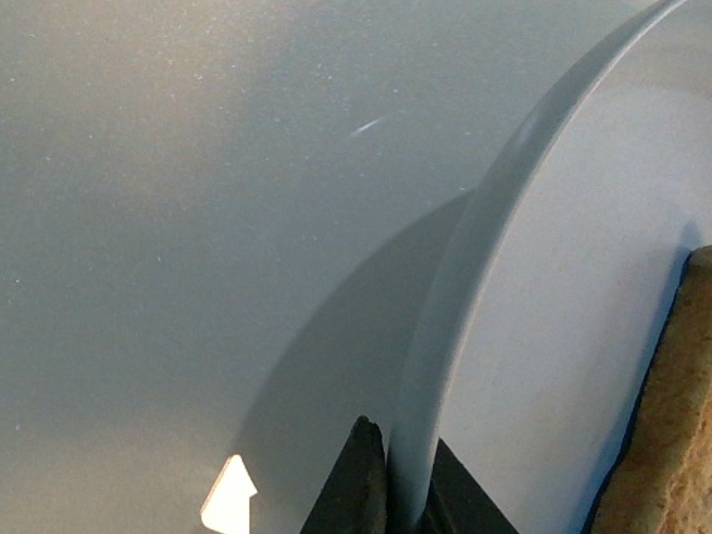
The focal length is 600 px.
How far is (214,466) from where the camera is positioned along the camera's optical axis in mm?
131

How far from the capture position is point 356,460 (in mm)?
84

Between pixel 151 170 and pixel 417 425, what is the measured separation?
0.267 ft

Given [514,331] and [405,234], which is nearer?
[514,331]

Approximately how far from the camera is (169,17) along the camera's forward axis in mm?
129

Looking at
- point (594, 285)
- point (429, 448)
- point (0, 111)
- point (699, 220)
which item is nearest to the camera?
point (429, 448)

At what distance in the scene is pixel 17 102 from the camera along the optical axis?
117mm

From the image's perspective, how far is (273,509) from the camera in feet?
0.446

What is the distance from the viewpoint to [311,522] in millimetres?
72

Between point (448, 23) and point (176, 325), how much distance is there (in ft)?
0.327

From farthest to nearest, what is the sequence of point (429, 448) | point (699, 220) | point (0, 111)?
point (699, 220)
point (0, 111)
point (429, 448)

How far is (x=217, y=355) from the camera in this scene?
0.131 m

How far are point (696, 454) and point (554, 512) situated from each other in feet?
0.110

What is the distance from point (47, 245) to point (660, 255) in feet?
0.471

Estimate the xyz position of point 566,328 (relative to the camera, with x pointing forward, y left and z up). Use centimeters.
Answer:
(13.2, -4.6, -1.4)

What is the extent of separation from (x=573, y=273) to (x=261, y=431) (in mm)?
79

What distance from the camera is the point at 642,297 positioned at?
15.0 centimetres

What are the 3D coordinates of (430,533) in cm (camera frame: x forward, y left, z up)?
(7.3, -0.9, -3.3)

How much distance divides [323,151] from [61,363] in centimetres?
7.3

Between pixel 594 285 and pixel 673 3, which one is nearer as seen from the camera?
pixel 673 3

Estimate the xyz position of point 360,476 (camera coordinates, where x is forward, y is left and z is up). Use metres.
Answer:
(0.079, -0.001, -0.029)

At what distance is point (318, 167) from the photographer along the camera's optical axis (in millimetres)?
139

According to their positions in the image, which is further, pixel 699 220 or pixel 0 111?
pixel 699 220
